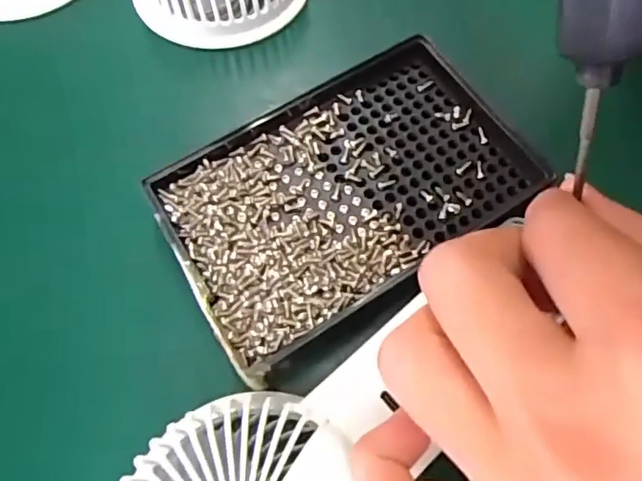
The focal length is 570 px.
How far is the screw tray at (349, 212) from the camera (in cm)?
22.4
